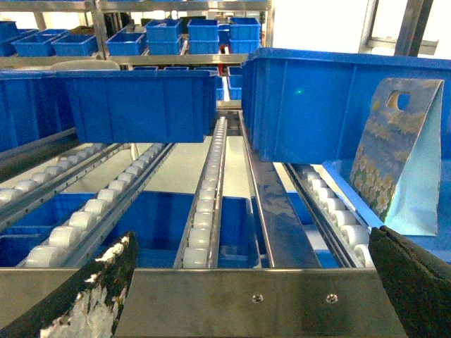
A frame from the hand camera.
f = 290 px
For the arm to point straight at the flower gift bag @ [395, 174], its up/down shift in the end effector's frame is 7 cm down.
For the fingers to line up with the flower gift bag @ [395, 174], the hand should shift 15 cm right.
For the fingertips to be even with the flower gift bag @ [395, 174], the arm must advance 16 cm.
